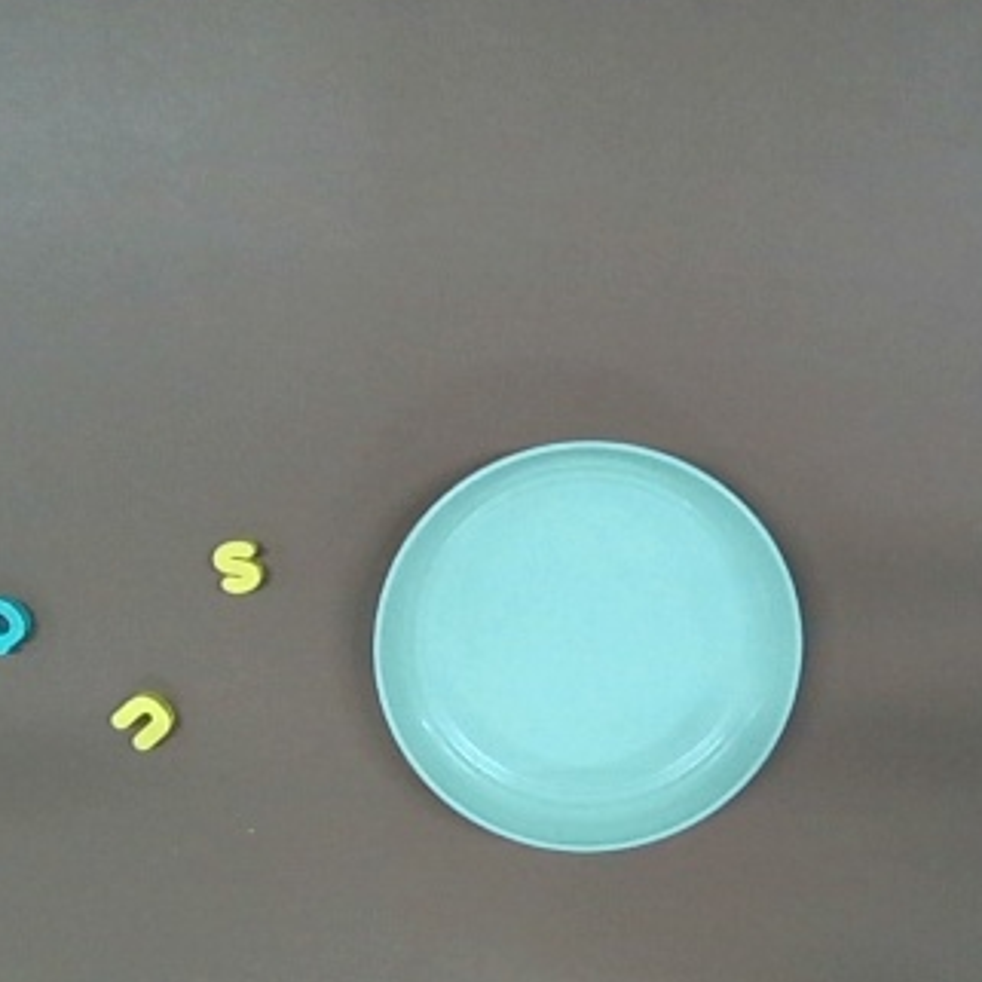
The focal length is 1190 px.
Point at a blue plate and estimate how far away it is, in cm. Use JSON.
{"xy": [588, 628], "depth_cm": 56.9}
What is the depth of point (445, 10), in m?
0.50
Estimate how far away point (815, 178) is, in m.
0.52
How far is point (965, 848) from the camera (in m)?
0.61
